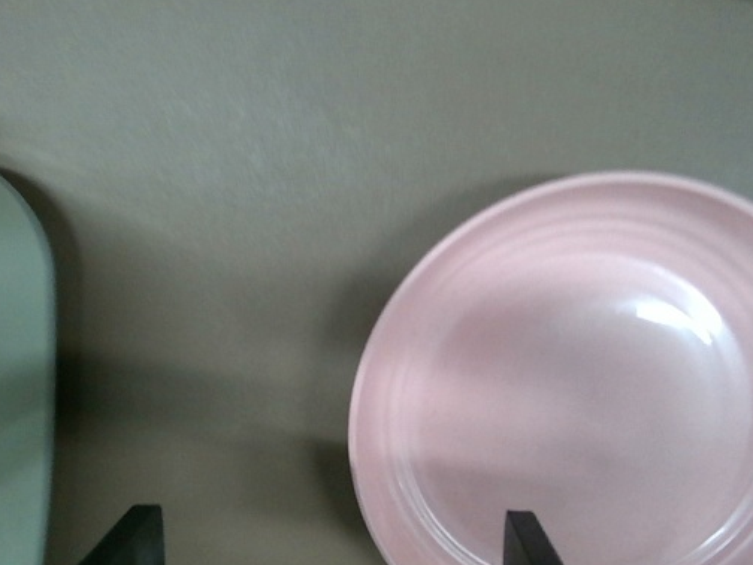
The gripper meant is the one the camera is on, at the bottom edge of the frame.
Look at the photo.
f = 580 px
Where do I need to move, side to side and up and down, to be pointing at the pink plate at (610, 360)?
10.9 centimeters to the right and 4.0 centimeters up
Question for the scene: gripper goes 3.1 centimeters ahead in its facing direction — is the pink plate still beyond it? (yes/no)
Yes
